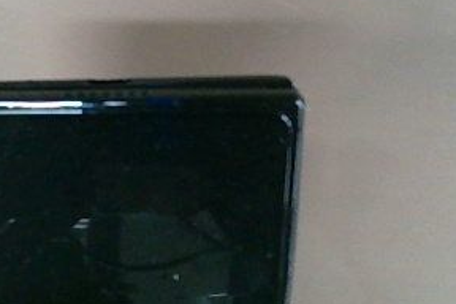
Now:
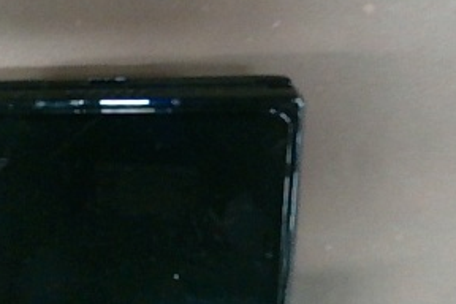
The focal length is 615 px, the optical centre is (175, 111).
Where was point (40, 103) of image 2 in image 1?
moved
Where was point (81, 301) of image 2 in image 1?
moved
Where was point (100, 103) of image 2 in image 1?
moved
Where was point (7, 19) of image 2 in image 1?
out of view
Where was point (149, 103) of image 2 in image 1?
moved
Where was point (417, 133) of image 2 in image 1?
out of view
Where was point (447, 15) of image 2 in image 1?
out of view
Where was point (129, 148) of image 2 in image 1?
moved
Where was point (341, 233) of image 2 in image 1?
out of view
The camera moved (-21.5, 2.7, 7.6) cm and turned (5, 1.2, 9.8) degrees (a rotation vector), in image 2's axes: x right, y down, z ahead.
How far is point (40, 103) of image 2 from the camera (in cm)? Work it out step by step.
In image 1: it moved, so can't triangulate
Depth by eye ≈ 11.4 cm
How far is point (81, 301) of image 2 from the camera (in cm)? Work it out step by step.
In image 1: it moved, so can't triangulate
Depth by eye ≈ 13.1 cm
